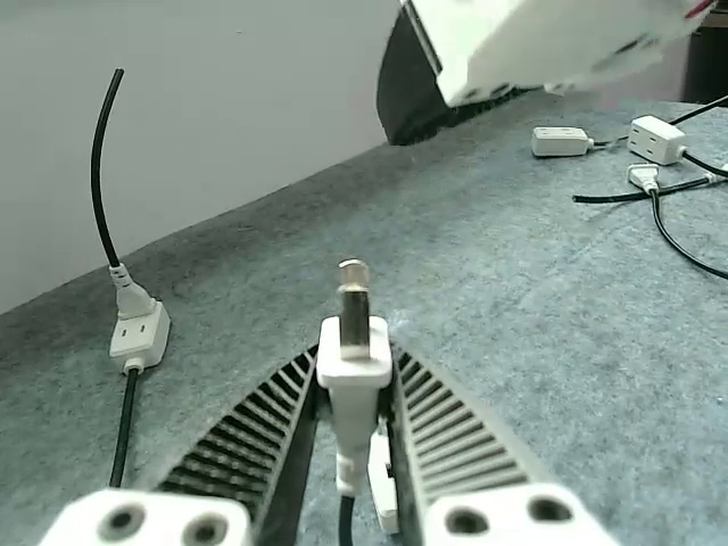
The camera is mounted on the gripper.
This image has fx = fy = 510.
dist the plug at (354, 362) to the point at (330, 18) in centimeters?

48.4

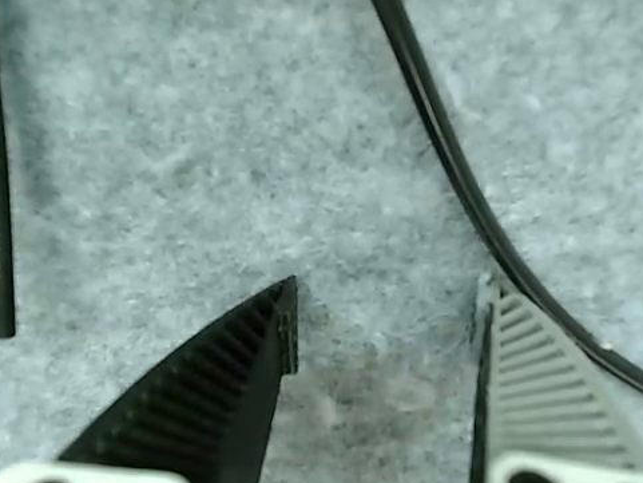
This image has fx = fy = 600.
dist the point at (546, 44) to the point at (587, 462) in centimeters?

6.4

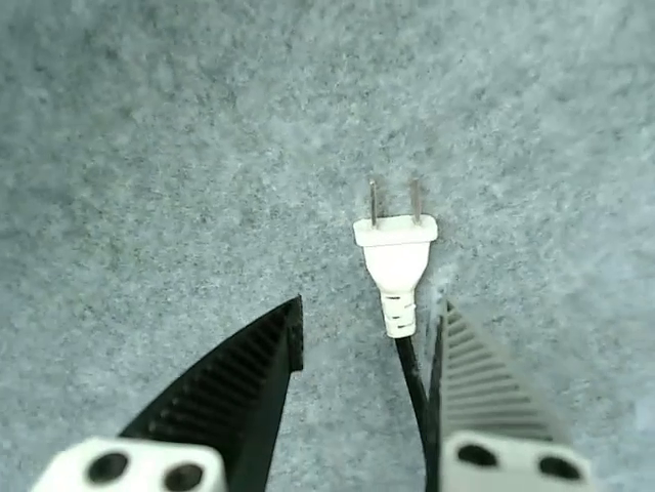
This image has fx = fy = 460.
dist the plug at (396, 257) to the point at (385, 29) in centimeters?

6.3

